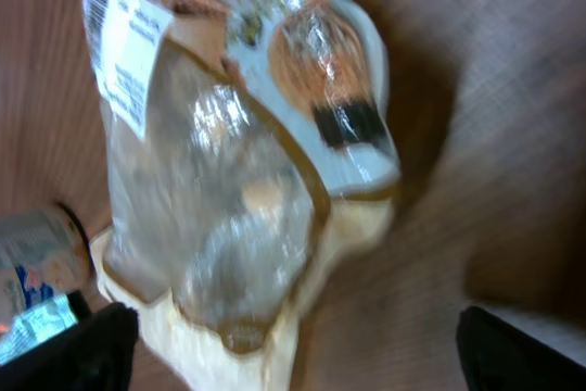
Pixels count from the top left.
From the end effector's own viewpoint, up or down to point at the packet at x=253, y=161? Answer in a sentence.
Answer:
Go up.
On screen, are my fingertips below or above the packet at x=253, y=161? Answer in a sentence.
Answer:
In the photo, the fingertips are below the packet at x=253, y=161.
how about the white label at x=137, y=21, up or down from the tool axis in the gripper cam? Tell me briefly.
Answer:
In the picture, up.
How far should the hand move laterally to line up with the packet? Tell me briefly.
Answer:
About 1.4 cm left.
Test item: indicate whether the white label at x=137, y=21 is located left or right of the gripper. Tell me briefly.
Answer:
left
